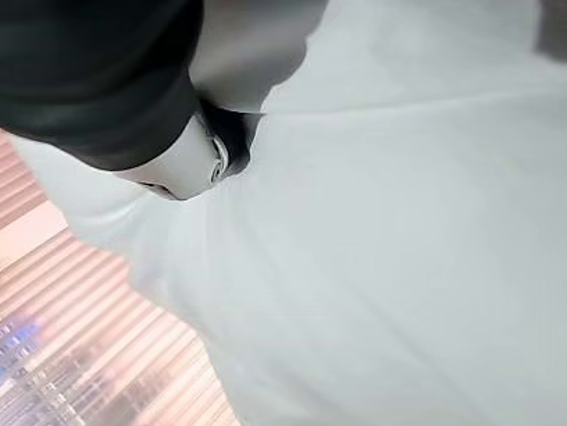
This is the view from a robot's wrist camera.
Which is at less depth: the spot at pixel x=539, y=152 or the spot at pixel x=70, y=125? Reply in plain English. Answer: When the spot at pixel x=539, y=152 and the spot at pixel x=70, y=125 are compared by distance to the camera, the closer is the spot at pixel x=70, y=125.
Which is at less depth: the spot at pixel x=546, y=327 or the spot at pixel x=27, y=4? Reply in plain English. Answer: When the spot at pixel x=546, y=327 and the spot at pixel x=27, y=4 are compared by distance to the camera, the closer is the spot at pixel x=27, y=4.
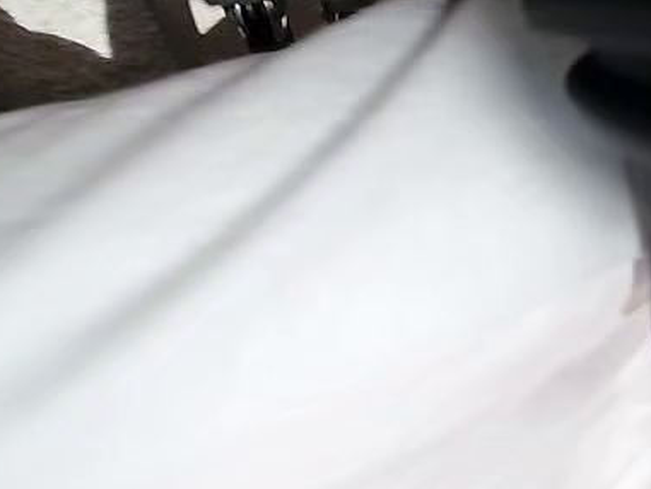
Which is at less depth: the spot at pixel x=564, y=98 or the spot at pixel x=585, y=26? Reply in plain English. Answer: When the spot at pixel x=564, y=98 and the spot at pixel x=585, y=26 are compared by distance to the camera, the closer is the spot at pixel x=585, y=26.
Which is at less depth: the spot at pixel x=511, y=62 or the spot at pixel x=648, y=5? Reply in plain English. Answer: When the spot at pixel x=511, y=62 and the spot at pixel x=648, y=5 are compared by distance to the camera, the closer is the spot at pixel x=648, y=5.
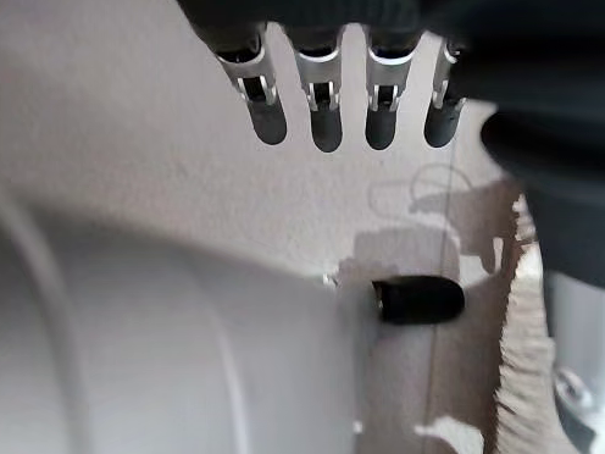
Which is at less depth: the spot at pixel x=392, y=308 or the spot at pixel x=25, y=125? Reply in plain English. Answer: When the spot at pixel x=392, y=308 and the spot at pixel x=25, y=125 are compared by distance to the camera, the closer is the spot at pixel x=392, y=308.
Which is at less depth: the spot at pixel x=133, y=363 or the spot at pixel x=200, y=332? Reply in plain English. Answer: When the spot at pixel x=133, y=363 and the spot at pixel x=200, y=332 are compared by distance to the camera, the closer is the spot at pixel x=133, y=363.
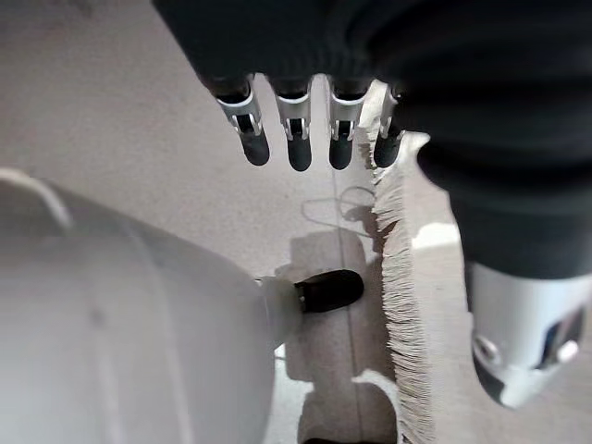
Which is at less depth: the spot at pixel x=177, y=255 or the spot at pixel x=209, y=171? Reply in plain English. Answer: When the spot at pixel x=177, y=255 and the spot at pixel x=209, y=171 are compared by distance to the camera, the closer is the spot at pixel x=177, y=255.
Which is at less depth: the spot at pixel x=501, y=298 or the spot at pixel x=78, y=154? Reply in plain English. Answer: When the spot at pixel x=501, y=298 and the spot at pixel x=78, y=154 are compared by distance to the camera, the closer is the spot at pixel x=501, y=298.
